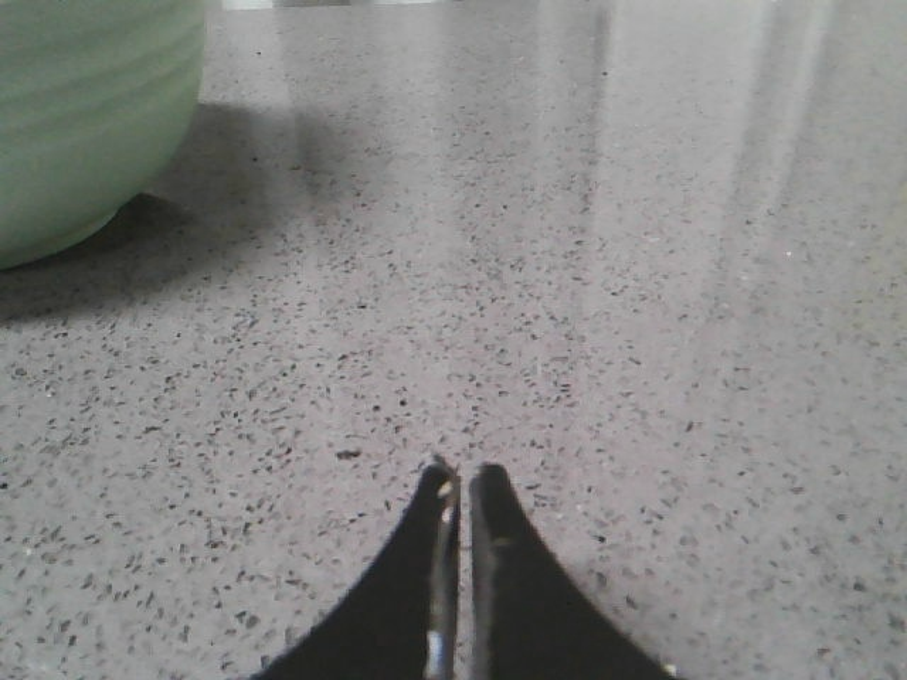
The arm's lateral step to align the jaws with the green bowl at column 85, row 115 is 10.9 centimeters left.
The along-axis distance from the fingertips to the green bowl at column 85, row 115 works out to 11.8 centimeters.
In the gripper's frame, the green bowl at column 85, row 115 sits relative to its pointing line, up or down, at 5.6 centimeters up.
